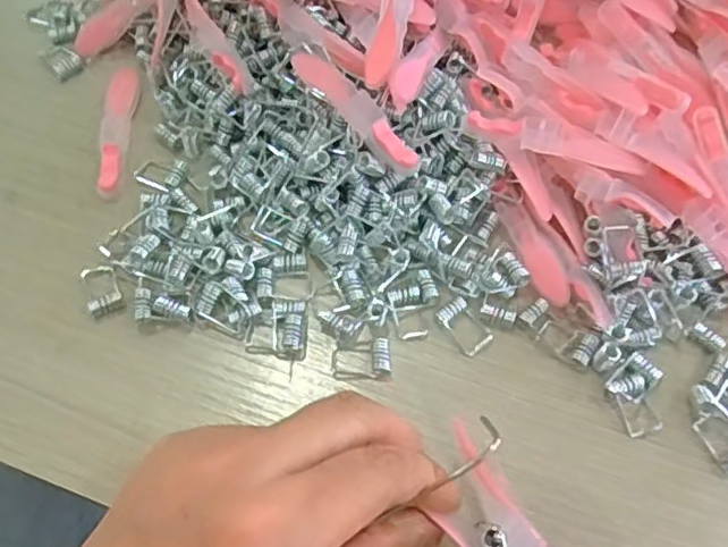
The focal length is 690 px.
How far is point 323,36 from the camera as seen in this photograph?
1.035 feet

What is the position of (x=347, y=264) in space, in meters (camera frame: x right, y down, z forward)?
(-0.007, -0.004, 0.292)

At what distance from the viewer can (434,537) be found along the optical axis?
0.224 metres

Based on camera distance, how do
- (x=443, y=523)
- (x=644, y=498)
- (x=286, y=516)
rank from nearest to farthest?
(x=286, y=516) → (x=443, y=523) → (x=644, y=498)

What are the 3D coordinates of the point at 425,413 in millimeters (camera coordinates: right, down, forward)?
(24, 54, 265)

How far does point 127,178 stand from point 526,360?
198mm

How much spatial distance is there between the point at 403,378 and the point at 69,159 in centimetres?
19.1

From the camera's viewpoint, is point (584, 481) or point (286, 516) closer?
point (286, 516)

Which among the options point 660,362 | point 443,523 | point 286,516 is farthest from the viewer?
point 660,362

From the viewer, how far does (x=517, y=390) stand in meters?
0.271

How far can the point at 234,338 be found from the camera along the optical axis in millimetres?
283

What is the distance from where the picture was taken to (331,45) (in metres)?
0.314

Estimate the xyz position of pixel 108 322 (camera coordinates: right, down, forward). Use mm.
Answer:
(-108, 21, 291)

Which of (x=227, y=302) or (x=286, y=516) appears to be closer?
(x=286, y=516)

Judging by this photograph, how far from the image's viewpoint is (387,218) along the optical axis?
0.299 metres

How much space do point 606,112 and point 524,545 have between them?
189 mm

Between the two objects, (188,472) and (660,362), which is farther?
(660,362)

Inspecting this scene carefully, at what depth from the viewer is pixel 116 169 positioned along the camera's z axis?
0.323m

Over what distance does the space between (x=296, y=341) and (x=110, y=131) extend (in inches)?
5.71

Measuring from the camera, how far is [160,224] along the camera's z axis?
30.4 cm

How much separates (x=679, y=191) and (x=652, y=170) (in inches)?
0.55

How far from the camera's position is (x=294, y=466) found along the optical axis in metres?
0.189

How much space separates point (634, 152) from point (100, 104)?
10.03 inches
